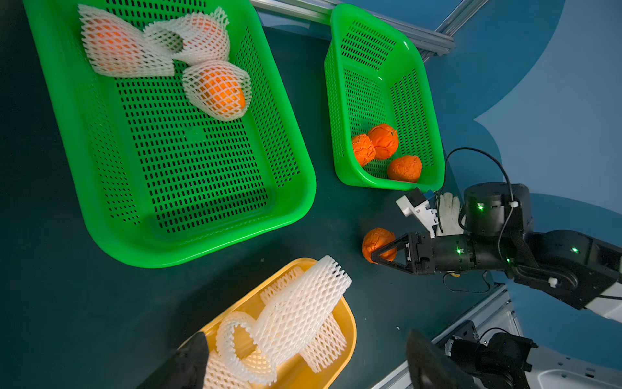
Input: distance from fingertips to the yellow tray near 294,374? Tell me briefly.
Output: Close to 30.7 centimetres.
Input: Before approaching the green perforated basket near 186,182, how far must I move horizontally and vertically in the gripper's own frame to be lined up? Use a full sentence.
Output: Move the gripper 18.2 centimetres to the left and 2.9 centimetres down.
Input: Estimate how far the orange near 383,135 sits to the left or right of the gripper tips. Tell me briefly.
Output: Roughly 15.9 centimetres to the right.
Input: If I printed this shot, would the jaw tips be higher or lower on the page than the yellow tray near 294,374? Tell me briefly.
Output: The jaw tips are higher in the shot.
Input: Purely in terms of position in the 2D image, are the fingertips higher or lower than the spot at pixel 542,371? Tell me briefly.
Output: The fingertips are higher in the 2D image.
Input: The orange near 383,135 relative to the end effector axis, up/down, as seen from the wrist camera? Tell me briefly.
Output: The orange near 383,135 is 1.0 centimetres up.
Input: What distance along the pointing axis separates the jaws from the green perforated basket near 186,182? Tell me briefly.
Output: Approximately 24.9 centimetres.
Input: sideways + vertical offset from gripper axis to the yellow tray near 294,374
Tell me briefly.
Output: It's 1.9 centimetres to the left and 27.8 centimetres down.
